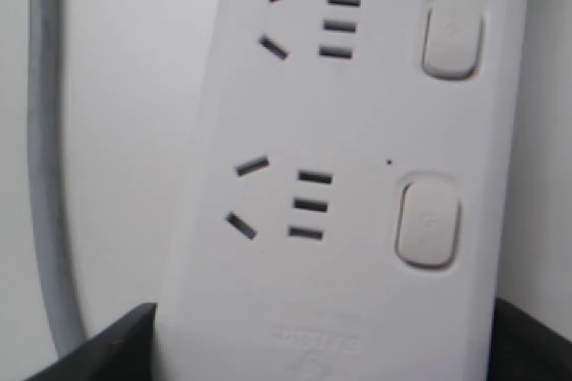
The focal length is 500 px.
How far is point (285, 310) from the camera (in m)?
0.102
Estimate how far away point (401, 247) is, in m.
0.103
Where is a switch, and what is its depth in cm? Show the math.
Pixel: (430, 217)
Edges: (422, 266), (435, 176)
Apparent size = sqrt((435 - 422)^2 + (266 - 176)^2) = 91 px
Actual size: about 1.9 cm
Depth = focal length * actual size / apparent size = 500 * 1.9 / 91 = 10.4 cm
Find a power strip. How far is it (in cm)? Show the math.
Pixel: (324, 318)
Edges: (184, 204), (499, 238)
Apparent size = sqrt((499 - 184)^2 + (238 - 204)^2) = 317 px
Actual size: about 6.7 cm
Depth = focal length * actual size / apparent size = 500 * 6.7 / 317 = 10.6 cm
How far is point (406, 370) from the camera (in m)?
0.100
